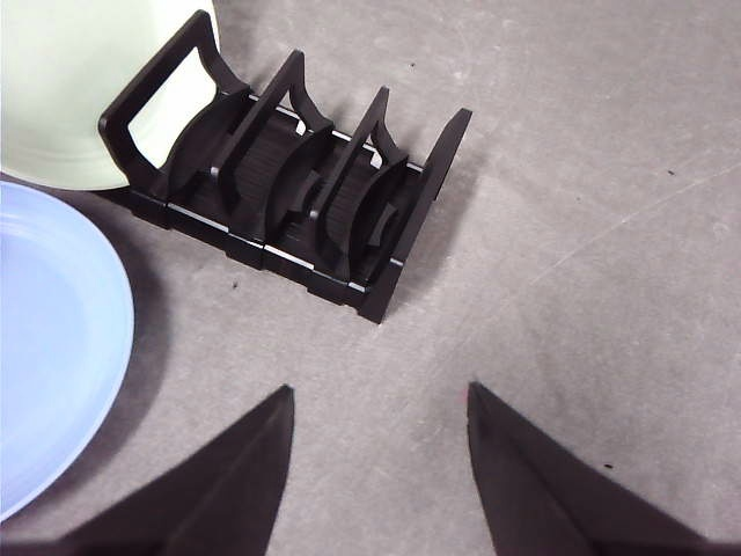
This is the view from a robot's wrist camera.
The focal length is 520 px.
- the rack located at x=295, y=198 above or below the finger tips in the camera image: above
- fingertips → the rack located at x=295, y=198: 243 mm
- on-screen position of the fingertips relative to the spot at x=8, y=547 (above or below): above
